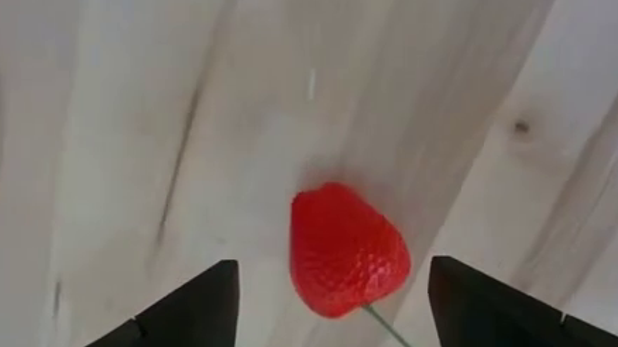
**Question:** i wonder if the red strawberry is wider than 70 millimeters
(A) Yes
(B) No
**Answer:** B

